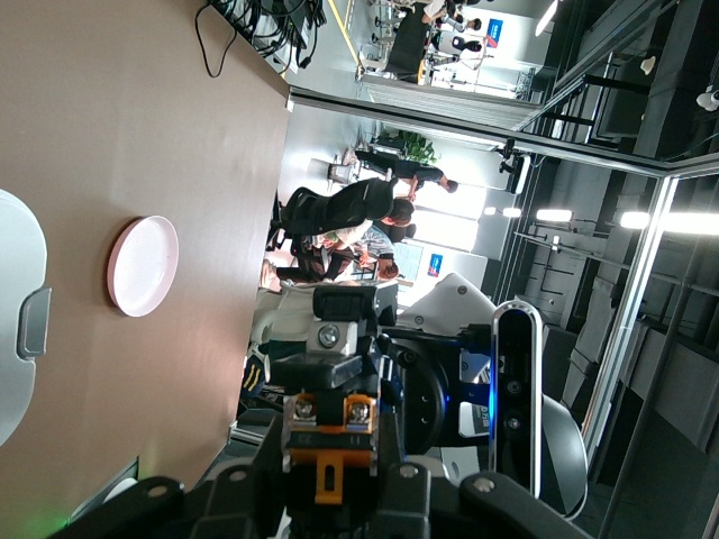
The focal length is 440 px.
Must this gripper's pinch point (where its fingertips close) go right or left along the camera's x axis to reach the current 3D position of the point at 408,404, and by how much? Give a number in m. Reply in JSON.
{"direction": "right", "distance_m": 0.036}

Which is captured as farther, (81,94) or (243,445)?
(243,445)

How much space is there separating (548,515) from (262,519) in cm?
7.1

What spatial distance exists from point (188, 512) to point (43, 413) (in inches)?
26.42

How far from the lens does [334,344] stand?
0.161 m

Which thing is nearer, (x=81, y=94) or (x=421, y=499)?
(x=421, y=499)

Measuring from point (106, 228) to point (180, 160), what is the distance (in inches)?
8.92

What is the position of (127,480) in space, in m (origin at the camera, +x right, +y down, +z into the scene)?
(-0.481, 0.420, 0.881)

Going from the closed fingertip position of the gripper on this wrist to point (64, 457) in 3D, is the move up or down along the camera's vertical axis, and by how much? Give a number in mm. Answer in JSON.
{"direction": "down", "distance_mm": 230}

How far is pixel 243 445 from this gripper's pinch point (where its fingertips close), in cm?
150.8

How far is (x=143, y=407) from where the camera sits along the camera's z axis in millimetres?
894

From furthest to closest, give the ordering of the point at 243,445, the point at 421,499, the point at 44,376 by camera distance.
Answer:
the point at 243,445 → the point at 44,376 → the point at 421,499

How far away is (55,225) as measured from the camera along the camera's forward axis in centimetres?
56.9

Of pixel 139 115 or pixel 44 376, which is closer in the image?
pixel 44 376

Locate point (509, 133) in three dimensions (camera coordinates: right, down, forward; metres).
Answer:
(0.436, -0.422, 1.292)

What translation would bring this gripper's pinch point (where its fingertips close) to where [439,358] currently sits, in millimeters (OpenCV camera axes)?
(55, -13, 89)

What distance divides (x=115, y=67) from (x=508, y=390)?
68.1 cm

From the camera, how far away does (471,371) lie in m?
0.245

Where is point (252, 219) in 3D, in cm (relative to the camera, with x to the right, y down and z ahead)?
(-32.7, -16.2, 128.5)

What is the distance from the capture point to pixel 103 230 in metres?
0.666

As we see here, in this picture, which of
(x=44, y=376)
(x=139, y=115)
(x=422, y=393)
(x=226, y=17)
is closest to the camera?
(x=422, y=393)

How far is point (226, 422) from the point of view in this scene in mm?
1451

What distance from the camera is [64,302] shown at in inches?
24.15

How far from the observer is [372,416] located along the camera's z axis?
0.482 ft

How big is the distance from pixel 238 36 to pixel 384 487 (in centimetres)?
106.2

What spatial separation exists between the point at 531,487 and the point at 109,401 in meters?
0.794

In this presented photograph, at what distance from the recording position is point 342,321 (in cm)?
16.7
